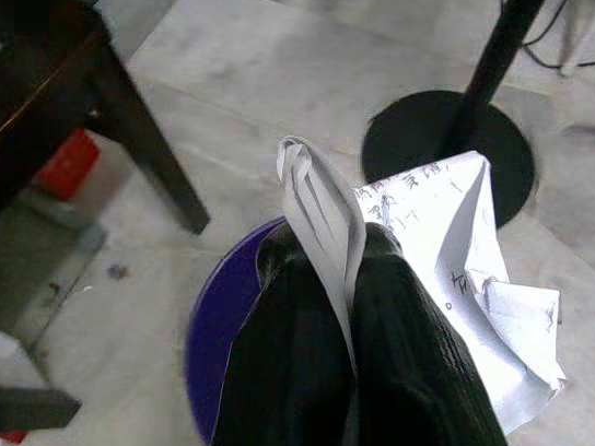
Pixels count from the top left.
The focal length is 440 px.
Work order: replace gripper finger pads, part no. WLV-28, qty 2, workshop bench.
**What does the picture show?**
A dark gripper holds a folded white strip above a pale floor, with a purple object, a crumpled sheet with writing and dark furniture legs nearby.

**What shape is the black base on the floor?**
The black base is round.

**What distance is the spot at x=540, y=233 from the camera at? Roughly is fine.**
29 inches.

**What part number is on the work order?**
The part number is WLV-28.

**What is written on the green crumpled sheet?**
The crumpled sheet is white, not green.

